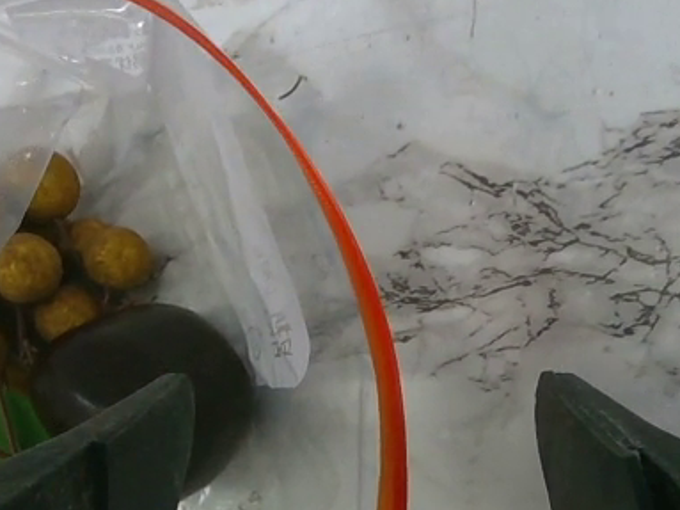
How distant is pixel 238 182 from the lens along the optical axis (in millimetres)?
247

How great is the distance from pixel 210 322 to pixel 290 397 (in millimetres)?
41

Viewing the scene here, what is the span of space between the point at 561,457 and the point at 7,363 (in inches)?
7.97

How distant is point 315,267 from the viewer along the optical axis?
0.764ft

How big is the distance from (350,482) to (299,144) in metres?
0.112

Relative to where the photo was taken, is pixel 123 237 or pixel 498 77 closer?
pixel 498 77

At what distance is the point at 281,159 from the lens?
24.2 centimetres

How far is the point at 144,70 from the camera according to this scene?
0.271 meters

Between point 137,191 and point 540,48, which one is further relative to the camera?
point 137,191

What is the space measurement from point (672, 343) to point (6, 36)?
11.13 inches

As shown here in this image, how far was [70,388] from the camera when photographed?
20.5 centimetres

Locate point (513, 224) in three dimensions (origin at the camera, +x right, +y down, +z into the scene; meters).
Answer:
(0.051, -0.009, 0.204)

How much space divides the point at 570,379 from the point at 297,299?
117 millimetres

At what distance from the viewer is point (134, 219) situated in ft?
0.883

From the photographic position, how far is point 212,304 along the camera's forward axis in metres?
0.250

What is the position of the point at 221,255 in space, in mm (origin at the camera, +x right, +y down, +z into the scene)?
(-41, 0, 250)

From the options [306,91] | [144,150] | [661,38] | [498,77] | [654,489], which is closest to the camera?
[654,489]

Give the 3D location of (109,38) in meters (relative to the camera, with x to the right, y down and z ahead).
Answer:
(-0.087, -0.082, 0.278)

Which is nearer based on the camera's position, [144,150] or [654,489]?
[654,489]

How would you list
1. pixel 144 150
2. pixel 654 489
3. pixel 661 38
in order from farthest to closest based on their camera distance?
pixel 144 150
pixel 661 38
pixel 654 489

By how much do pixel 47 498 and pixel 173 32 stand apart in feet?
0.678

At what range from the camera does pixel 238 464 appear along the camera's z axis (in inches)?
9.50

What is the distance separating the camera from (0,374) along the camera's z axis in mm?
249
